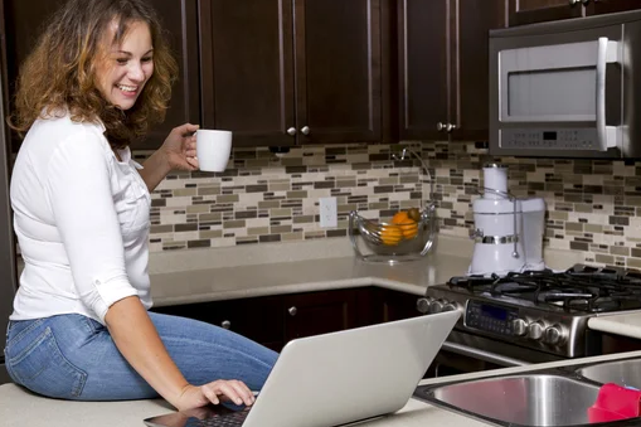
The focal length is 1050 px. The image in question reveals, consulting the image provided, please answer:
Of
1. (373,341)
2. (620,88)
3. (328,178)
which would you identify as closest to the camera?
(373,341)

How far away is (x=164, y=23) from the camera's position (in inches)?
143

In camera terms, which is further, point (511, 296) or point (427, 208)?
point (427, 208)

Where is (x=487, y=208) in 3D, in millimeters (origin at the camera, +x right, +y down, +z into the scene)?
(591, -18, 3722)

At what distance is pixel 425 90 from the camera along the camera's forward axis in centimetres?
397

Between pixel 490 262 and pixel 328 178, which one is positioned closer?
pixel 490 262

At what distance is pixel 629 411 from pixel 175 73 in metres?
1.16

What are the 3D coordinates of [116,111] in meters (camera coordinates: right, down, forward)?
(-0.39, -0.20, 2.02)

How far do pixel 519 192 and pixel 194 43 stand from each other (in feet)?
4.49

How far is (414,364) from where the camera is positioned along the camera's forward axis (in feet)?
5.58

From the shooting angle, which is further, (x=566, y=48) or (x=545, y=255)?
(x=545, y=255)

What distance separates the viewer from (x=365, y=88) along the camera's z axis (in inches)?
161

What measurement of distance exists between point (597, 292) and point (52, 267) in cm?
177

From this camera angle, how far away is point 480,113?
12.1 feet

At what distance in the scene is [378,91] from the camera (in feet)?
13.5

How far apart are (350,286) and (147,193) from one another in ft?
6.06

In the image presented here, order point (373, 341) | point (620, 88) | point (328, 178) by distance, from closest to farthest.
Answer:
point (373, 341) < point (620, 88) < point (328, 178)

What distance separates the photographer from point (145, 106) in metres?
2.19

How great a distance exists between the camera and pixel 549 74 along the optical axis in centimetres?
329

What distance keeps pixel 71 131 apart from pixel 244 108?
6.51 feet

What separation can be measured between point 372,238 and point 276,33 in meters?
0.94

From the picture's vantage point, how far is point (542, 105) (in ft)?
10.9

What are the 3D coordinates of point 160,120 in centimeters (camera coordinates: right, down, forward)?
(-36, -21, 237)
